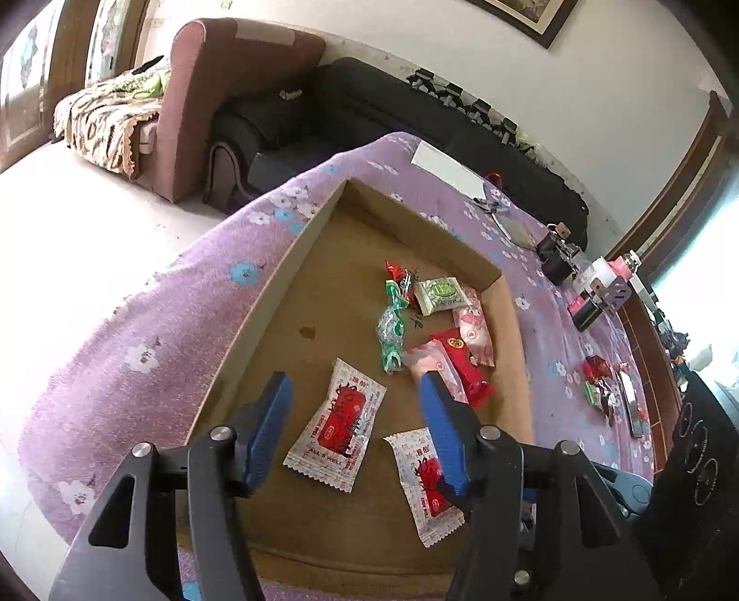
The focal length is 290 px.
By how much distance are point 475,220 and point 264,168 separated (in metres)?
0.924

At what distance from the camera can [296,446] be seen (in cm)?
13.0

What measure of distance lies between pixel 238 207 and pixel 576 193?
6.356 feet

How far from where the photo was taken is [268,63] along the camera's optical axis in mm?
915

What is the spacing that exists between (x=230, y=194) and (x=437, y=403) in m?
1.352

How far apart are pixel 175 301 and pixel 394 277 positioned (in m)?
0.166

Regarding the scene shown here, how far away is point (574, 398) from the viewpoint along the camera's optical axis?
29.7cm

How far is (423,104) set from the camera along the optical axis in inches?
48.71

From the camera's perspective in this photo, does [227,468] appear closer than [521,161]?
Yes

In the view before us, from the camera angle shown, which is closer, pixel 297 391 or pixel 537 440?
pixel 297 391

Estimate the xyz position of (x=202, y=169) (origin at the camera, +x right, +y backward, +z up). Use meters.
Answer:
(-0.803, -1.112, 0.642)

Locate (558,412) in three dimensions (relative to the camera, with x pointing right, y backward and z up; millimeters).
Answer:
(223, -264, -130)

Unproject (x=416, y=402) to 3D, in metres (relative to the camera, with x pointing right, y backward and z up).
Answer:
(0.033, -0.185, -0.069)

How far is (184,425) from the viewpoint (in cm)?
11.1

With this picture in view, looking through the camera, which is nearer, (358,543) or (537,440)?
(358,543)

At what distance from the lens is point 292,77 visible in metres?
1.123

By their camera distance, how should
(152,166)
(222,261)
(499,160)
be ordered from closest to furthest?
(222,261) < (152,166) < (499,160)

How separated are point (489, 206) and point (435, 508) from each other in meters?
0.571

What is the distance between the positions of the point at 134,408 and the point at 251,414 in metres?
0.082

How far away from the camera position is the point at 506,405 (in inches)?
8.21

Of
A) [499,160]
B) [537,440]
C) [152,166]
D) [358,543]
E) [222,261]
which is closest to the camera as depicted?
[358,543]

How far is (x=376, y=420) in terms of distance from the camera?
0.166 metres

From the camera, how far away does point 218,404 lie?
0.112 metres
